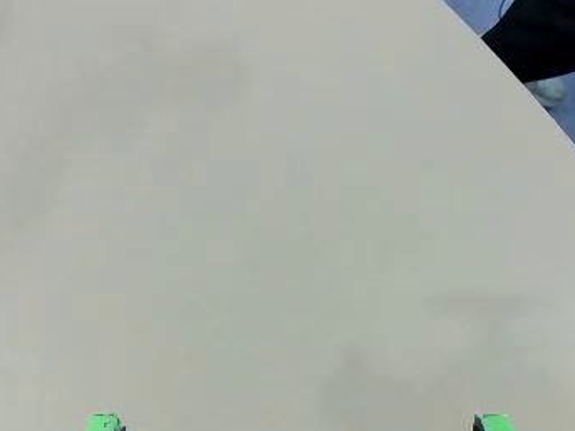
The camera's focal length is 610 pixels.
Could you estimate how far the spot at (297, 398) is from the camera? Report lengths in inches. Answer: Depth: 16.3 inches.
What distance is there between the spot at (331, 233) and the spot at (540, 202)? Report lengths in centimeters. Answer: It comes to 19.4 centimeters.
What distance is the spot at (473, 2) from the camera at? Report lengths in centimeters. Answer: Depth: 161.8 centimeters.
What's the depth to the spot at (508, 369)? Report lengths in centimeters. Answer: 44.9 centimeters from the camera.
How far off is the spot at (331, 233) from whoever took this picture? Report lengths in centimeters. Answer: The depth is 44.8 centimeters.
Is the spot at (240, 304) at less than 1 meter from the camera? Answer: yes
